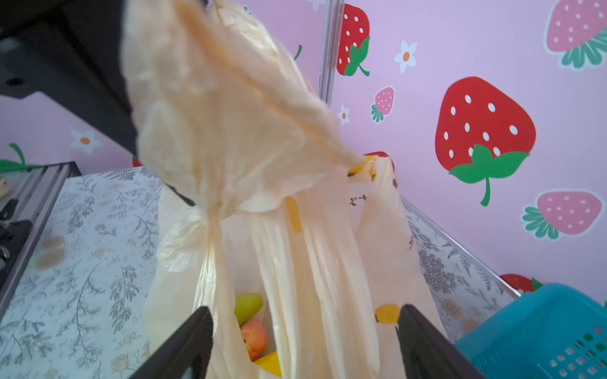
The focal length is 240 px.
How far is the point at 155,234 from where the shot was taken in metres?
0.458

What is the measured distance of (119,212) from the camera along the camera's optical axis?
0.499 metres

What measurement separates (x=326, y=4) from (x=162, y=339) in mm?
813

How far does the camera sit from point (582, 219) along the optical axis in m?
0.345

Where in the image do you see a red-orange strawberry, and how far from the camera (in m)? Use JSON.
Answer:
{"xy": [256, 338], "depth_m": 0.300}

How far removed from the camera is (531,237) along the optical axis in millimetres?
403

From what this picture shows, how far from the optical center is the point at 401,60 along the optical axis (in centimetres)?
56.0

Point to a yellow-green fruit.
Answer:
(248, 305)

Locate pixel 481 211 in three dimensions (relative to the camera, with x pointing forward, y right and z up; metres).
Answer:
(0.466, 0.346, -0.040)

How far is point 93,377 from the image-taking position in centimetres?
28.9

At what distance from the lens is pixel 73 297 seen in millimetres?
359

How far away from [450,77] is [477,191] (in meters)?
0.216

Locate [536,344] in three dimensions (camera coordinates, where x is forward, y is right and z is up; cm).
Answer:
(31.7, 30.5, -19.0)

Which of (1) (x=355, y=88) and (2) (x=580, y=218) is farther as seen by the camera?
(1) (x=355, y=88)

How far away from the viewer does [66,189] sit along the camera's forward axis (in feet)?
1.779

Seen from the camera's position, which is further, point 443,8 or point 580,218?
point 443,8

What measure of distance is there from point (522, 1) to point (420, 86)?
0.198 metres

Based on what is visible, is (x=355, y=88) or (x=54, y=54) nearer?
(x=54, y=54)
